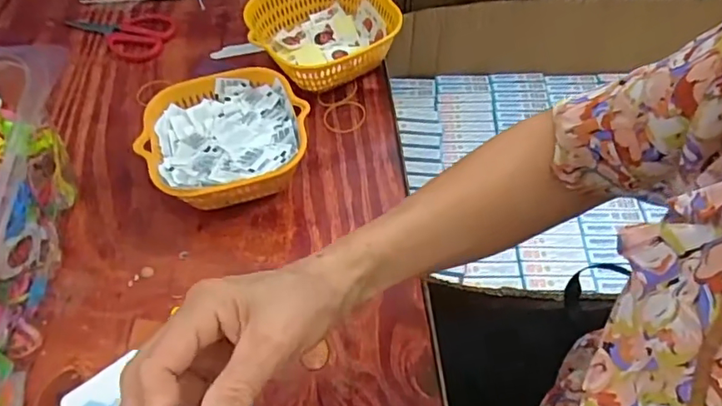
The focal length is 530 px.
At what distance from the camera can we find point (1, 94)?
455 mm

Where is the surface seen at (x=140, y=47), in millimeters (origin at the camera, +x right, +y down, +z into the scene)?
(-262, -185, 625)

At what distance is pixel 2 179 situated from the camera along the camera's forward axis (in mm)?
384

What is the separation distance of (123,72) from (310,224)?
1.042 ft

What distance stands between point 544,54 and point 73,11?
0.726 metres

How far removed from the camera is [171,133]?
0.501 m

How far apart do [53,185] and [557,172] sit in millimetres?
417

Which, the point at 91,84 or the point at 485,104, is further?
the point at 485,104

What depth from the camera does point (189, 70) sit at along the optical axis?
618mm

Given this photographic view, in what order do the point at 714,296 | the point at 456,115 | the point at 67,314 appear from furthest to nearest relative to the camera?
1. the point at 456,115
2. the point at 67,314
3. the point at 714,296

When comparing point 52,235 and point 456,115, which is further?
point 456,115

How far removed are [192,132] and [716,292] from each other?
431mm

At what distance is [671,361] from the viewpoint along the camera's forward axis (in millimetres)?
238

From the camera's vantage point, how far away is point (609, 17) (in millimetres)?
857

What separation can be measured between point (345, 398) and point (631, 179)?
25.3cm

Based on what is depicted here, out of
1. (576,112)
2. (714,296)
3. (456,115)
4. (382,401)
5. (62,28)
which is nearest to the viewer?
(714,296)

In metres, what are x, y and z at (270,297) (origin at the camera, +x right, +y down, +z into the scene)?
(-0.048, 0.050, 0.286)

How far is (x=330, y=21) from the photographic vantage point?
0.611 metres

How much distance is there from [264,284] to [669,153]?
236 mm

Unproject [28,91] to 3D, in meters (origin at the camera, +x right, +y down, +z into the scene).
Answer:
(-0.276, -0.092, 0.439)

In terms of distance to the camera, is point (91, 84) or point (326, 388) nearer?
point (326, 388)

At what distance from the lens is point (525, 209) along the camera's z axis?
37.1 cm

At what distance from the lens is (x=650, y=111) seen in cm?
29.2
